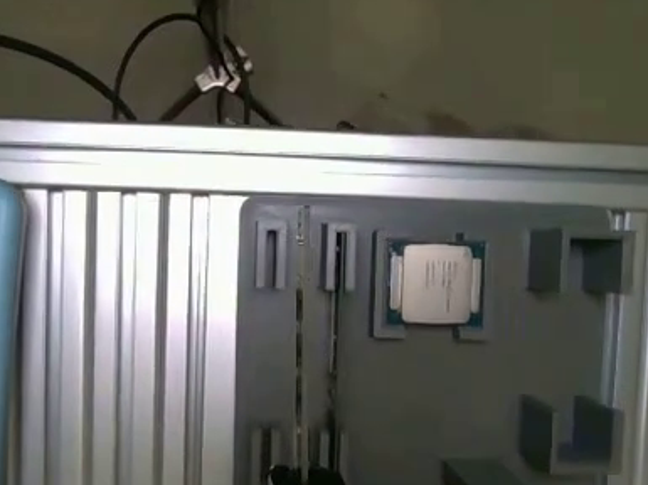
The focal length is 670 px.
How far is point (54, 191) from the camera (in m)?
0.37
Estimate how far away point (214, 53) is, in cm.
71.2
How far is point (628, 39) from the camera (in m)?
1.23
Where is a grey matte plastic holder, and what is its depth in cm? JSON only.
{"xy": [579, 442], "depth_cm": 36.8}
